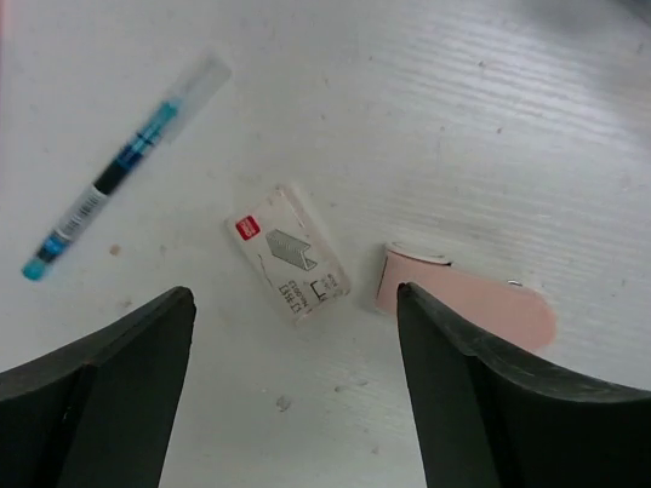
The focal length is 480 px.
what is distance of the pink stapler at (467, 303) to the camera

Roughly 0.181 metres.

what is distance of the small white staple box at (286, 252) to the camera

Roughly 0.201 metres.

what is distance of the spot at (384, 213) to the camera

Roughly 0.208 metres.

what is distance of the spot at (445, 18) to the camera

Roughly 0.196 metres.

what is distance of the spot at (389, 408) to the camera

Roughly 0.218 metres.

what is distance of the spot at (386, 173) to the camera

Roughly 0.206 metres.

